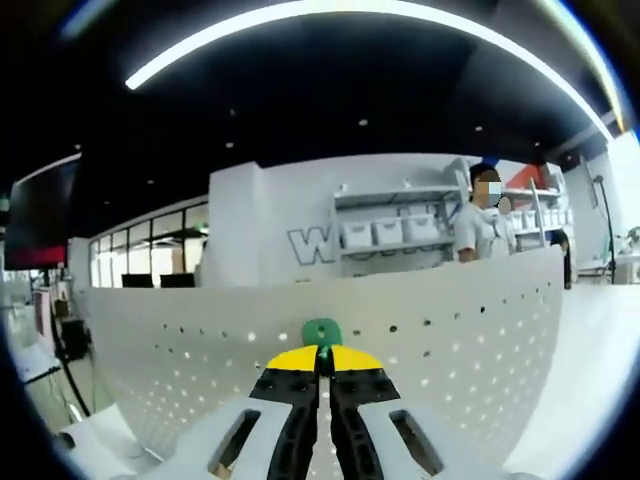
Q: Could you work out the distance between the spot at [150, 232] and the spot at [446, 246], in cm?
A: Roughly 536 cm.
Q: Calculate the distance from the spot at [376, 259] to the spot at [339, 208]. In cm, please.
A: Roughly 76 cm.
Q: i need the depth for the spot at [150, 232]
In cm, please.
A: The spot at [150, 232] sits about 338 cm away.
Q: How far does the camera sit from the spot at [289, 263], in cm?
A: Estimated at 267 cm.
Q: What distance separates the spot at [339, 208] from the camera, in cm?
A: About 243 cm.
